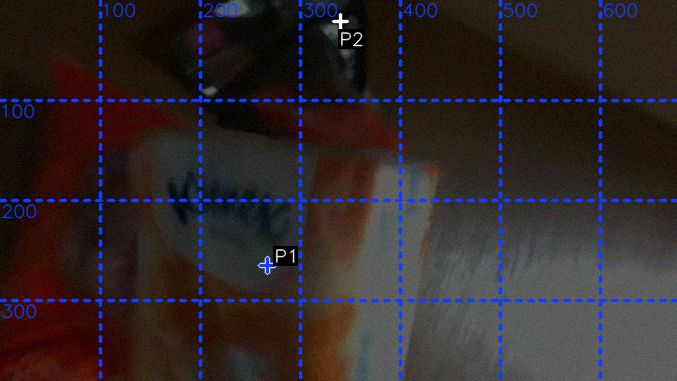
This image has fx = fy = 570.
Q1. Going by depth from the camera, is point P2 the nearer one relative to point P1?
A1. No.

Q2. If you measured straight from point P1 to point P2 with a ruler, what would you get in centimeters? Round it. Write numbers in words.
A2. Seventeen centimetres.

